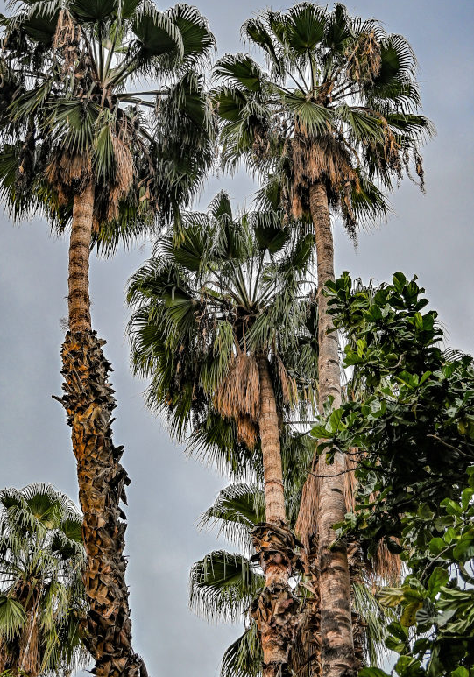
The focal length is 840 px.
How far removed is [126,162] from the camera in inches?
411

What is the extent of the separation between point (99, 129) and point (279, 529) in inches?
208

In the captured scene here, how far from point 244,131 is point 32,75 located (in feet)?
9.21

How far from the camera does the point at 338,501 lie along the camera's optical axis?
716 centimetres

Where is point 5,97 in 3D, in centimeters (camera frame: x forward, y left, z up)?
(1080, 294, 306)

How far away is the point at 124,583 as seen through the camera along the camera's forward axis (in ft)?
22.8

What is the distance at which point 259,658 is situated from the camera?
11592mm

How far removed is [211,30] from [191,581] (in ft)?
26.4

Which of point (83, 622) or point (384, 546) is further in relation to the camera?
point (384, 546)

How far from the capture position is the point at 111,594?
6.75m

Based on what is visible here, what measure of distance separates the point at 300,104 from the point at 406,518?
6852 mm

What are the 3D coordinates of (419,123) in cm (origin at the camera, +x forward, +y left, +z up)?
(1164, -250, 294)

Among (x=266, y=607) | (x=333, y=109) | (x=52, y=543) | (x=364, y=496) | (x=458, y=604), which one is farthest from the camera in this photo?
(x=52, y=543)

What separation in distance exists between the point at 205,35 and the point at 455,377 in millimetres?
8334

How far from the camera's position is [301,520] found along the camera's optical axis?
439 inches

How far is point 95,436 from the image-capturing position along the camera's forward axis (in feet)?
25.0

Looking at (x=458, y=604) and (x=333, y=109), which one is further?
(x=333, y=109)

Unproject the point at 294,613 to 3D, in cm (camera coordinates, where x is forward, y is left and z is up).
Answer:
(936, -65, -311)

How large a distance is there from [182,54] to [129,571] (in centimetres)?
702

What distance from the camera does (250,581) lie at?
1244 cm

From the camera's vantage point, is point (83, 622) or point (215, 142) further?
point (215, 142)

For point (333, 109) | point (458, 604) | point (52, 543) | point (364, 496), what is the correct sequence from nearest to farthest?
point (458, 604), point (364, 496), point (333, 109), point (52, 543)

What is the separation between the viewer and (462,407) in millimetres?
4892
